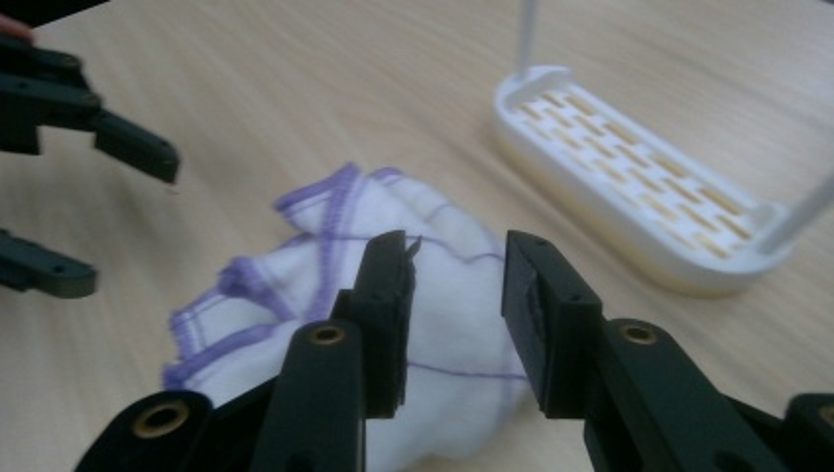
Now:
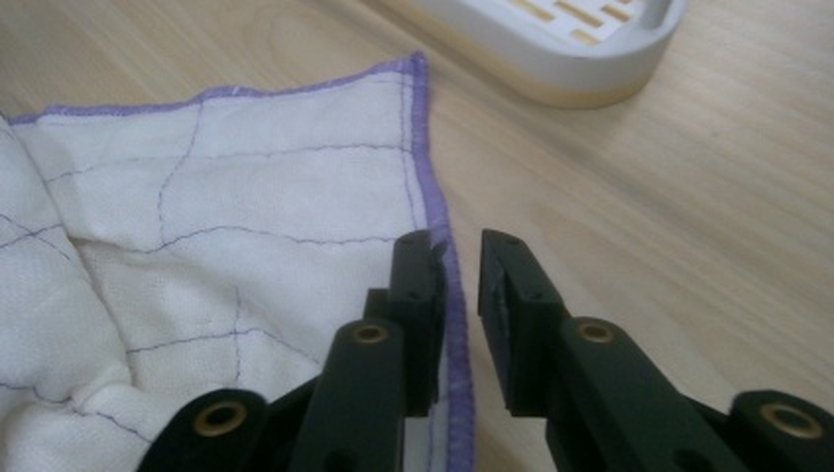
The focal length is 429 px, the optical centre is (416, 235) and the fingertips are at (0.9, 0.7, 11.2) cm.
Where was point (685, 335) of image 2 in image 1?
out of view
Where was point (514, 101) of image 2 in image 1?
[640, 279]
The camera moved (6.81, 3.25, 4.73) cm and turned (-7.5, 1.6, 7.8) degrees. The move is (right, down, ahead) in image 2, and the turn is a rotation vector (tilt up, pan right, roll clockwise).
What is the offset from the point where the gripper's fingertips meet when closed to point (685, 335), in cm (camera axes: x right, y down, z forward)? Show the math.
Same point in image 1: out of view, so can't triangulate
Estimated depth ≈ 12.4 cm
Right of the camera = (x - centre x) × depth / focal length = (685 - 416) × 12.4 / 429 = 7.8 cm
Down from the camera = (y - centre y) × depth / focal length = (335 - 235) × 12.4 / 429 = 2.9 cm
Offset = (right, down, depth) - fingertips = (7.8, 2.9, 12.4) - (0.9, 0.7, 11.2) = (6.9, 2.2, 1.2) cm
Between the fingers? no
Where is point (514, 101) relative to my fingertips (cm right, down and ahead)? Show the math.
Same point in image 1: (640, 279)
Lens distortion: small
With the camera's turn undone = (640, 279) rotated by (7.5, -1.6, -7.8) degrees = (625, 193)
Disparity in x = 625 - 514 = 111 px
Pixels from centre = 625 - 416 = 209 px
Depth = (focal length × move right - pixels from centre × move ahead) / disparity = (429 × 6.81 - 209 × 4.73) / 111 = (2921.49 - 988.57) / 111 = 1932.92 / 111 = 17.4 cm
Right of the camera = (x - centre x) × depth / focal length = (514 - 416) × 17.4 / 429 = 4.0 cm
Down from the camera = (y - centre y) × depth / focal length = (101 - 235) × 17.4 / 429 = -5.4 cm
Offset = (right, down, depth) - fingertips = (4.0, -5.4, 17.4) - (0.9, 0.7, 11.2) = (3.1, -6.1, 6.2) cm
Between the fingers? no
